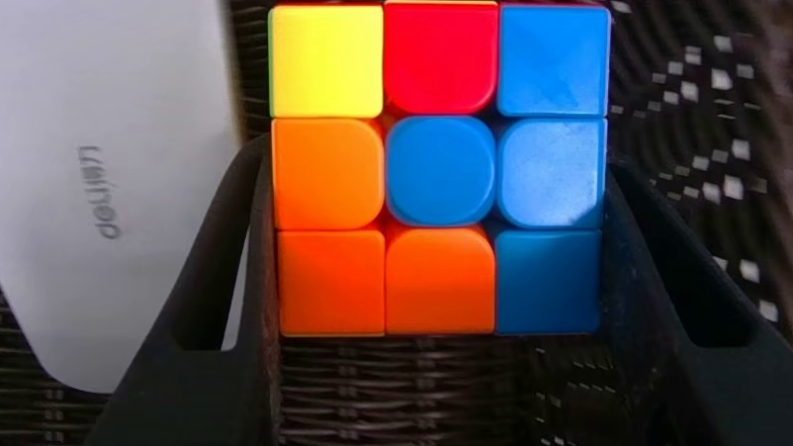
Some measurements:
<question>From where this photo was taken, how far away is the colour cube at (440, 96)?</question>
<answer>It's about 0.110 meters away.</answer>
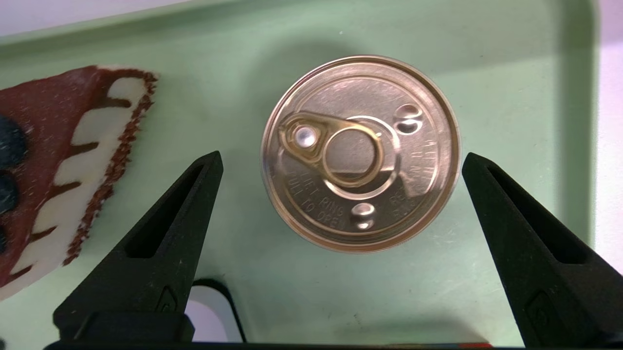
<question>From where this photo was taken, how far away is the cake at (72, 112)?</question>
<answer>It's about 0.094 meters away.</answer>
